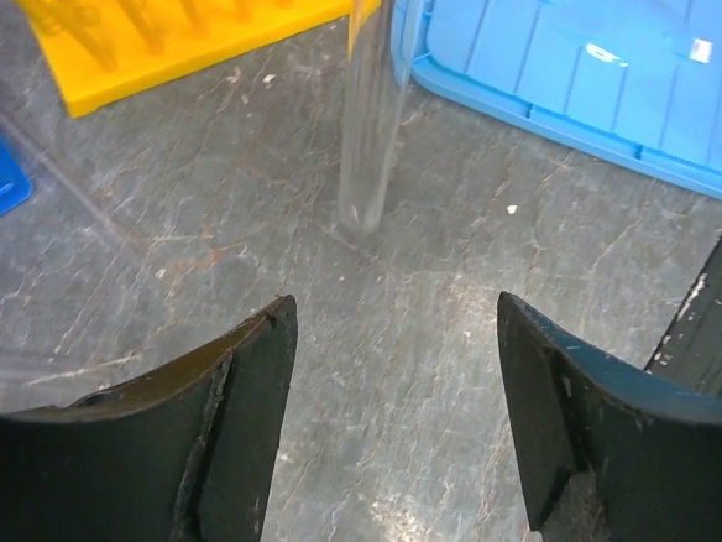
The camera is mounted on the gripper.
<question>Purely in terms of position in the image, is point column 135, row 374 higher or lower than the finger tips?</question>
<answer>Lower</answer>
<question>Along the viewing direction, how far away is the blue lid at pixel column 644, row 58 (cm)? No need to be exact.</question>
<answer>39</answer>
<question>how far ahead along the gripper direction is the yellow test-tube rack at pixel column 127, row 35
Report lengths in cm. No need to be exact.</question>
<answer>24</answer>
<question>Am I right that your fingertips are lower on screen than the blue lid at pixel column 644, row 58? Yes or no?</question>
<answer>Yes</answer>
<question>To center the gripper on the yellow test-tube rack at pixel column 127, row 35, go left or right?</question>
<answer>left</answer>
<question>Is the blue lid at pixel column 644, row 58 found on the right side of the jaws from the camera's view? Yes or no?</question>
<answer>Yes</answer>
